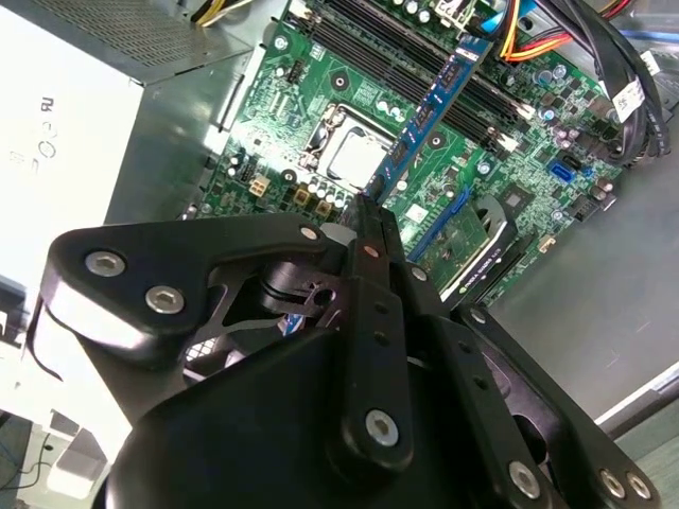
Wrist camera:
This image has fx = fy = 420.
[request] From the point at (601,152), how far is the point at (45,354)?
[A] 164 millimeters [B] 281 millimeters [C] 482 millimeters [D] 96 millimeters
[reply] [B]
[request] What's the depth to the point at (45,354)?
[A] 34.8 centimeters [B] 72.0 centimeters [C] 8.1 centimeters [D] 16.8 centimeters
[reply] [C]
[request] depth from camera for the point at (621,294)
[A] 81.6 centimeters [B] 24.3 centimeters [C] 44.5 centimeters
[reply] [B]
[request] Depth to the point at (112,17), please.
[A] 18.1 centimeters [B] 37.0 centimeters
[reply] [A]
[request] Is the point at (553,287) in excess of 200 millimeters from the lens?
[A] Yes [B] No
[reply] [A]
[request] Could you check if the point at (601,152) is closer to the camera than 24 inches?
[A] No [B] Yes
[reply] [B]
